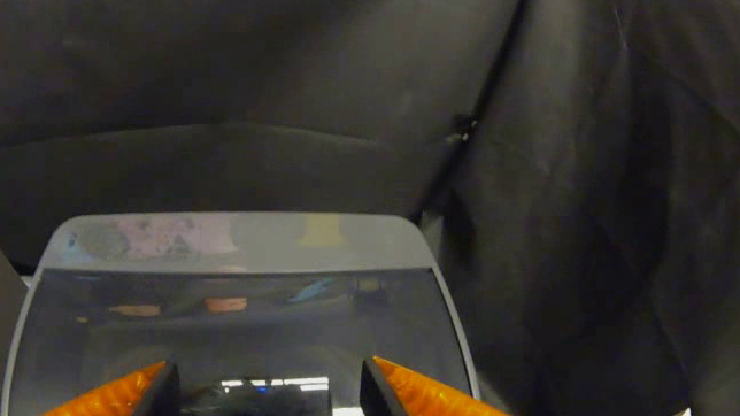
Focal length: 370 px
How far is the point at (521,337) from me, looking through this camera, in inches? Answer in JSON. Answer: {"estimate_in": 33.2}
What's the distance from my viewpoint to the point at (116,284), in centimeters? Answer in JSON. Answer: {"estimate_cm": 25.1}
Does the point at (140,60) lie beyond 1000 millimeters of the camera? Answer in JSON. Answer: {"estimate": false}
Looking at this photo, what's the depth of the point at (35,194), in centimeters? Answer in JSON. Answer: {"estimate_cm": 60.4}
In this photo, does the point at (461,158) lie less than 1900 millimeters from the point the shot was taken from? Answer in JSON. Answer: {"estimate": true}
